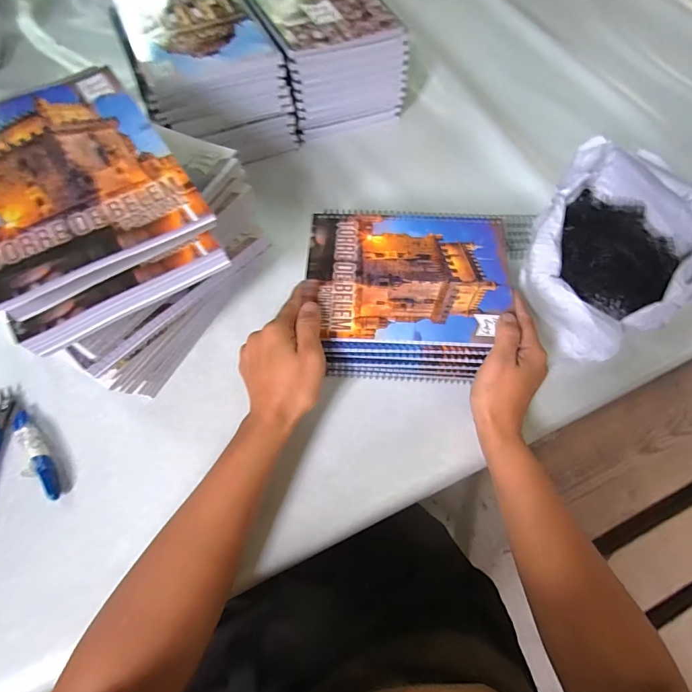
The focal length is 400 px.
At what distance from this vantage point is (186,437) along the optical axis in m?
0.39

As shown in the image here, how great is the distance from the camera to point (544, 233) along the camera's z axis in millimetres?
409

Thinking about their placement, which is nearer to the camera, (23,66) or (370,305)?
(370,305)

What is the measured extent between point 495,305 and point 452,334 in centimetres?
5.4

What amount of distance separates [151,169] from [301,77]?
0.915 ft

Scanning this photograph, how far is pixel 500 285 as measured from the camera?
0.38m

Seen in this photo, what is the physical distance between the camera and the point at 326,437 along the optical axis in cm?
37.3

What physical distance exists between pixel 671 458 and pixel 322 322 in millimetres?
1078

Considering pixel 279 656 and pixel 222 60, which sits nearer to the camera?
pixel 279 656

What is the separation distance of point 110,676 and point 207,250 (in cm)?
27.8

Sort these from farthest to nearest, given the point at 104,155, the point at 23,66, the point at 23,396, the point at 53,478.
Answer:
the point at 23,66 → the point at 23,396 → the point at 53,478 → the point at 104,155

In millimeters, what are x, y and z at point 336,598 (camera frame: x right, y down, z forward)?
(-7, 255, 400)

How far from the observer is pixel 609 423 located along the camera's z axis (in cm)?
99.6

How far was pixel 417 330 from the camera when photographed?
35.4cm

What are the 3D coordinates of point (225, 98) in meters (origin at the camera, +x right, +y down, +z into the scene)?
(-0.138, -0.287, 0.476)

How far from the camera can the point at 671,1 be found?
74.5 centimetres

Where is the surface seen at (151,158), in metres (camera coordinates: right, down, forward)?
(-0.144, -0.140, 0.309)

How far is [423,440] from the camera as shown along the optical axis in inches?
14.59

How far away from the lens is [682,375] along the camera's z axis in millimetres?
1044

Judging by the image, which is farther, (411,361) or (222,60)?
(222,60)

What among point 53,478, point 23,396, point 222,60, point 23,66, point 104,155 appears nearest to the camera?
point 104,155

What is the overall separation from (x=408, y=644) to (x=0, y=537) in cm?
36.5

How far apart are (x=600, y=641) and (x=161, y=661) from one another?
11.46 inches
